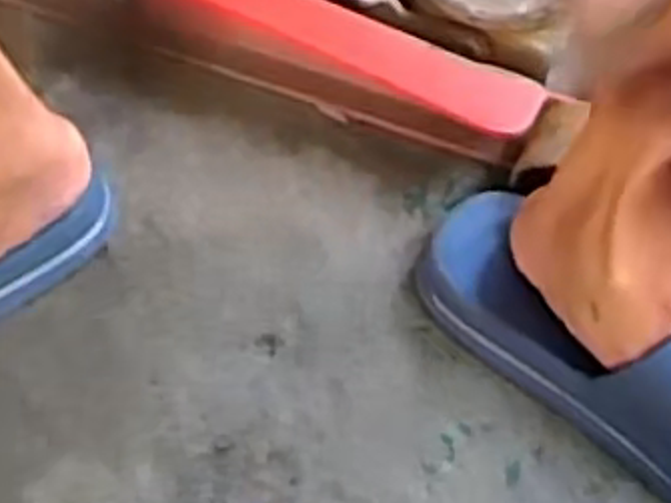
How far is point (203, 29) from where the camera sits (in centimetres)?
75.3

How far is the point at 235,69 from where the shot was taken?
2.460 ft

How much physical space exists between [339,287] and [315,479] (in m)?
0.119

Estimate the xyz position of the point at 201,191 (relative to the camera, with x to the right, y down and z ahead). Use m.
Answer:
(-0.079, -0.035, 0.698)

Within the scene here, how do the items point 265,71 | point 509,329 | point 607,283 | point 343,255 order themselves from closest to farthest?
point 607,283 < point 509,329 < point 343,255 < point 265,71

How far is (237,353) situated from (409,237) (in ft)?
0.403

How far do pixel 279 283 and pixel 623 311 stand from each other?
0.674 ft

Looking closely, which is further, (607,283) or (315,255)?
(315,255)

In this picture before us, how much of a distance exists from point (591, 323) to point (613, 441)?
2.59 inches

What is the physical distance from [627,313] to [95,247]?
30.7cm

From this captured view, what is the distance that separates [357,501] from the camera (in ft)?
1.892

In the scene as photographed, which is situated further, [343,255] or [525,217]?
[343,255]

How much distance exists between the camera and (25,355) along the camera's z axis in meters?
0.629

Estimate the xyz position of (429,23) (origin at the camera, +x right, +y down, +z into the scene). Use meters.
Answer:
(0.057, -0.137, 0.702)

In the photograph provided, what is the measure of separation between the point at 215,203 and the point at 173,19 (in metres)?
0.139

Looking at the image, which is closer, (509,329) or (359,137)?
(509,329)

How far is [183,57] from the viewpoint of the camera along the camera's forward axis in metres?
0.756

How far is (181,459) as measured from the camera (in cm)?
59.5

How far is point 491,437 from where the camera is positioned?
59.4cm

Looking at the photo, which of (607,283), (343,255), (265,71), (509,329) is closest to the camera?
(607,283)

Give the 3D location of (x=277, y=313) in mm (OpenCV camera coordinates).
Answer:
(-32, 34, 643)

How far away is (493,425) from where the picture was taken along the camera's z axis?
23.59 inches

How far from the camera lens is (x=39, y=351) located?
0.632 metres
